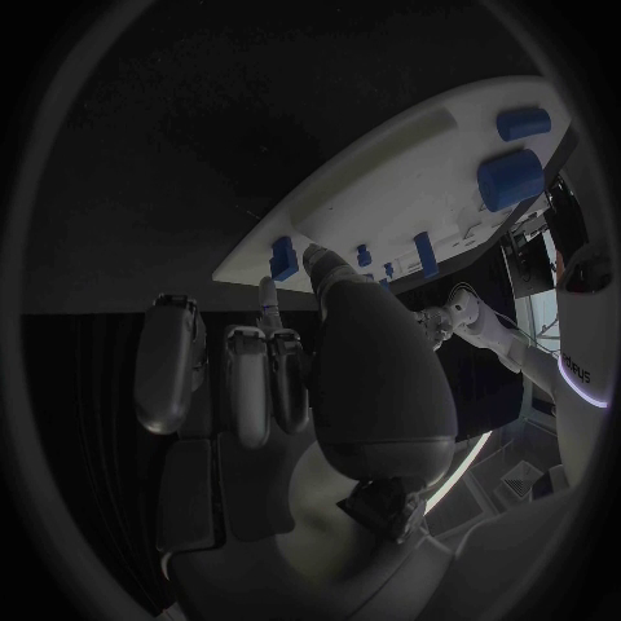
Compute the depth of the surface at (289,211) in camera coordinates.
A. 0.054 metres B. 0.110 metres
B
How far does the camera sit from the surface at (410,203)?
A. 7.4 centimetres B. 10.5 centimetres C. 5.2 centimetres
B
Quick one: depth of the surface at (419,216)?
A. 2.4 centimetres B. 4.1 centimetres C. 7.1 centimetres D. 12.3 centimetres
D
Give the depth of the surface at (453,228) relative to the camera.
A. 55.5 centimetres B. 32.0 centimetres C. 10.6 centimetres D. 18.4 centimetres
D
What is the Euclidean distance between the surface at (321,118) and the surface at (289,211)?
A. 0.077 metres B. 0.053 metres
B
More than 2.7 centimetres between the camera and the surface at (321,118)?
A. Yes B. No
A
